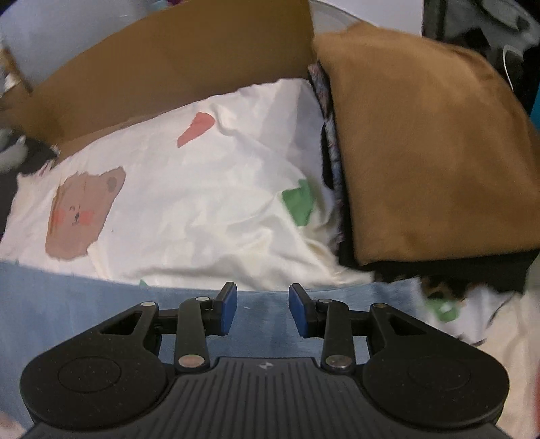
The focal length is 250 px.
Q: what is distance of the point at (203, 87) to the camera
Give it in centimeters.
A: Around 41.4 cm.
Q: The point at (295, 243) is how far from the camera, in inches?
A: Around 8.4 in.
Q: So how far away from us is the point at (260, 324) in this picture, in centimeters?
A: Around 19.4 cm.
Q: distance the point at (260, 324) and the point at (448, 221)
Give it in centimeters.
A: Around 16.5 cm.
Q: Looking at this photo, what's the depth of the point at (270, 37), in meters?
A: Around 0.309 m.
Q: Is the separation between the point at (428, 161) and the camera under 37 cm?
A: Yep.
